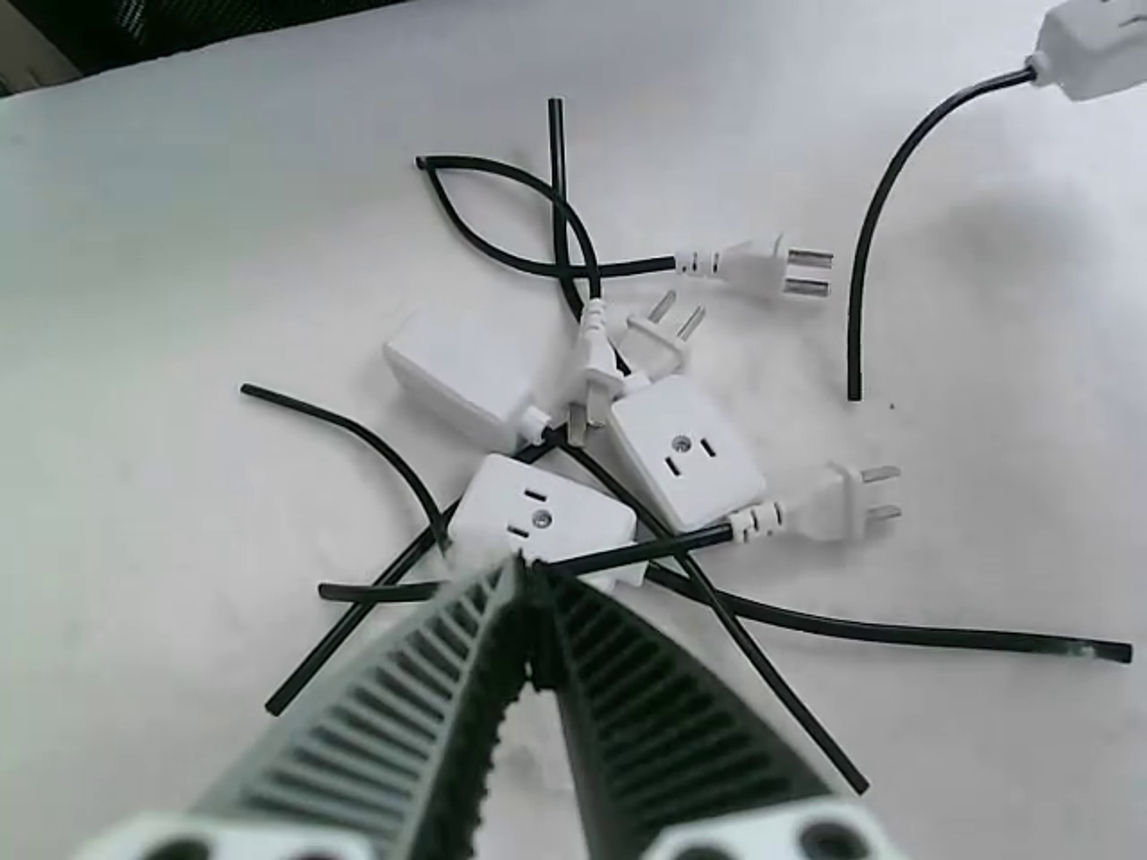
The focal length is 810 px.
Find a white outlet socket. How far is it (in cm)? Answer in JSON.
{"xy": [547, 518], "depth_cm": 21.7}
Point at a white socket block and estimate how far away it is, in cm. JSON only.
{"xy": [674, 438], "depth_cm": 21.9}
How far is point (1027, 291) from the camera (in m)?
0.246
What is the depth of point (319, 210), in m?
0.278
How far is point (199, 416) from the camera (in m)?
0.251
